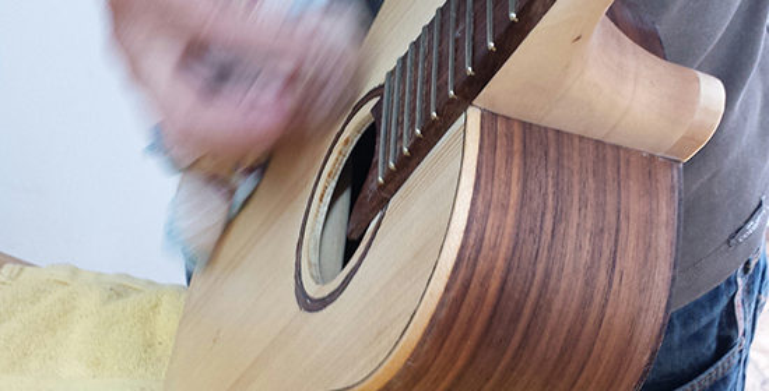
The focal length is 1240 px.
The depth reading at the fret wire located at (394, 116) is 52 cm.
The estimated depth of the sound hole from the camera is 60 cm.
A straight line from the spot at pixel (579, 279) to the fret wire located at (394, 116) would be 11 cm long.
